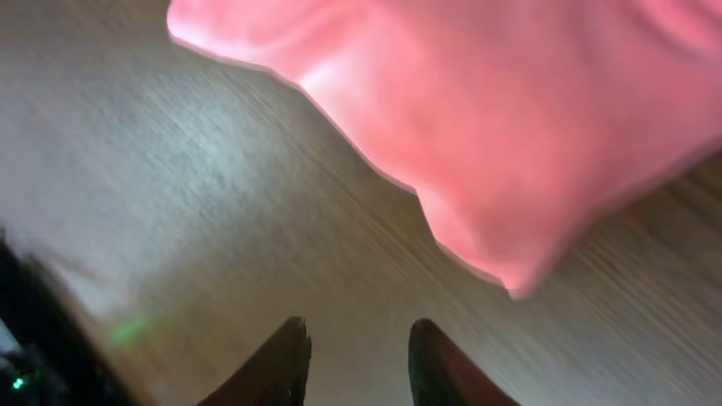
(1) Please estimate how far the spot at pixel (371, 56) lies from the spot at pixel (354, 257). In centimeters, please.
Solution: 8.3 cm.
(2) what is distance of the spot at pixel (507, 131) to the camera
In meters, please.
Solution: 0.123 m.
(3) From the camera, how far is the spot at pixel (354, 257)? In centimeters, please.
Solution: 16.1 cm.
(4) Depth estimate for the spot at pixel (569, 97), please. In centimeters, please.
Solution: 11.4 cm.
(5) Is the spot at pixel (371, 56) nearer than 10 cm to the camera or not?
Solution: No.
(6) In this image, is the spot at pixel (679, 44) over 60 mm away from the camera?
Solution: Yes.
